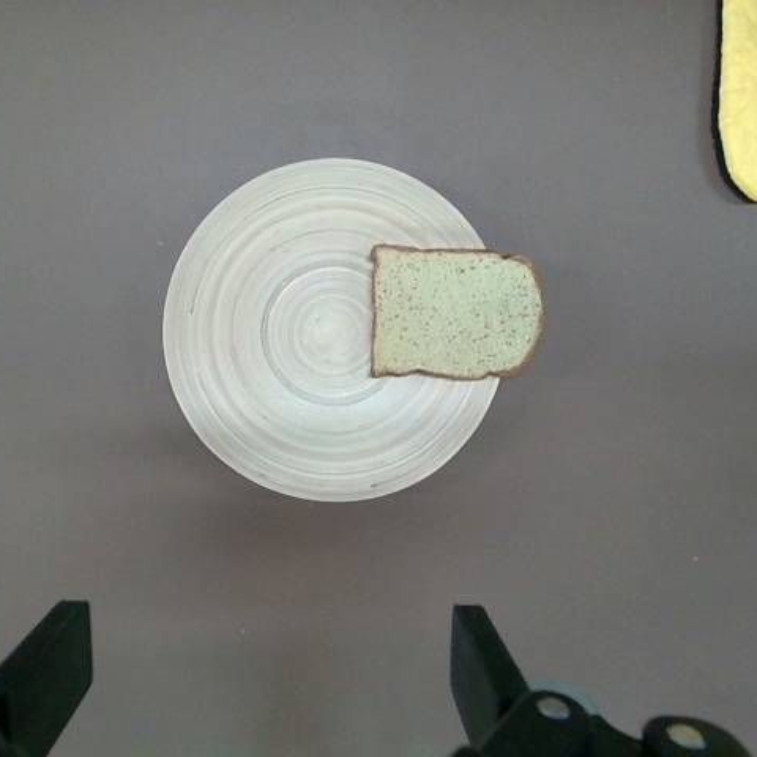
[INFO] the plate at [267, 308] ahead of fingertips along the gripper's pointing direction: 39.9 cm
[INFO] alignment offset from the gripper axis to the plate at [267, 308]: 3.1 cm left; 9.7 cm up
[INFO] Image vertical correction to aim the fingers at the bread at [456, 311]: Up
[INFO] approach-axis distance from the jaw tips to the bread at [456, 311]: 35.8 cm
[INFO] lateral gap from the jaws to the bread at [456, 311]: 13.1 cm right
